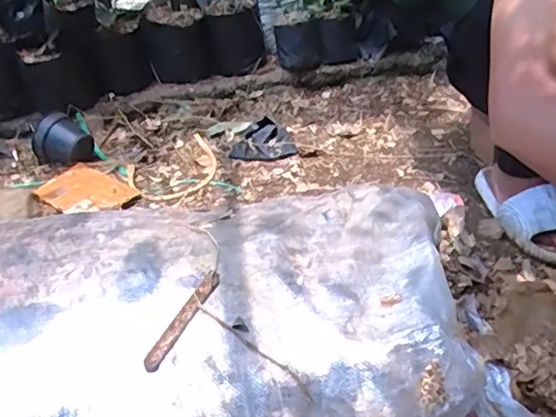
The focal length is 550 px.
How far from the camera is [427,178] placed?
117.9cm

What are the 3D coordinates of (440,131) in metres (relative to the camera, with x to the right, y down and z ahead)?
(0.390, -0.184, 1.330)

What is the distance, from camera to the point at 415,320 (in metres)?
0.637

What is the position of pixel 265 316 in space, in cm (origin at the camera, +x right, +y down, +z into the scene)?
(-1.5, 12.7, 65.0)

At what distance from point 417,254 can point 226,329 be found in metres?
0.265

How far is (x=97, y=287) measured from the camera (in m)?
0.656

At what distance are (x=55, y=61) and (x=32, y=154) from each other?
0.235m

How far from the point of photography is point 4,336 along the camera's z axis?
0.606m

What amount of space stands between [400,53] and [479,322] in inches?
37.52

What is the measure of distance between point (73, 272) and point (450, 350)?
1.504ft

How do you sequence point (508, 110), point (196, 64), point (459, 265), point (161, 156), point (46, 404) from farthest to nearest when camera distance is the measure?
point (196, 64), point (161, 156), point (459, 265), point (508, 110), point (46, 404)

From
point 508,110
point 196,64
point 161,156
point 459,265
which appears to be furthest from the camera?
point 196,64

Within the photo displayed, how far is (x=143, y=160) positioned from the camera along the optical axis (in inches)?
51.71

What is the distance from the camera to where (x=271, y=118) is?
4.553 ft

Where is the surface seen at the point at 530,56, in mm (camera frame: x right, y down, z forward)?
(295, -178, 647)

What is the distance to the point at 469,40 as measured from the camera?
973 mm

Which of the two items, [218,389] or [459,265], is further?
[459,265]

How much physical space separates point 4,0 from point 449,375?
4.232 ft

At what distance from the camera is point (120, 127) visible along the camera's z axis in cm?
141.3

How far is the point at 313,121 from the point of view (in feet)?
4.609

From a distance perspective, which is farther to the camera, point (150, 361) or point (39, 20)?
point (39, 20)

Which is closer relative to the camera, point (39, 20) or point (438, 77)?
point (39, 20)

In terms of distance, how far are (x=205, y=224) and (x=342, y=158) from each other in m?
0.559
